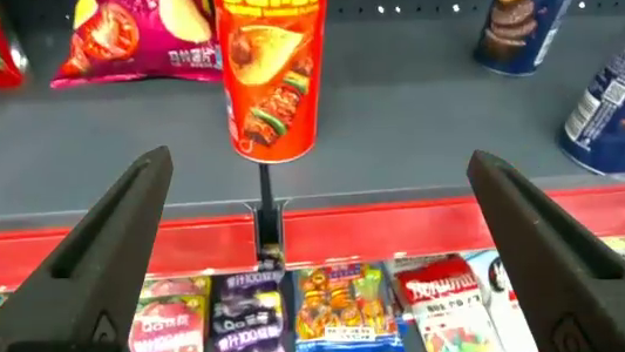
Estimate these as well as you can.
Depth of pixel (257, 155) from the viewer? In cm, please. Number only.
27.7
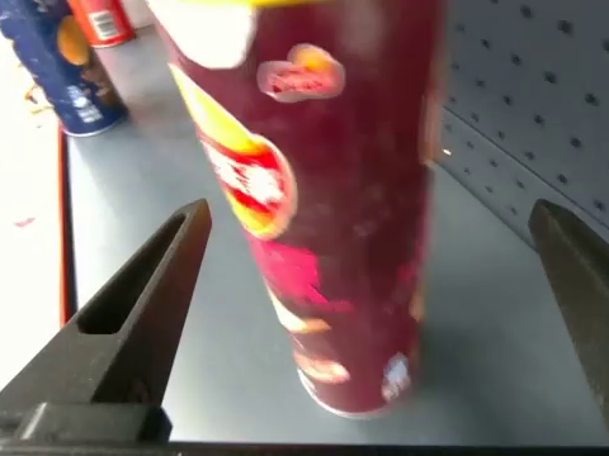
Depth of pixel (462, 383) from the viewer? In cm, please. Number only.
22.5
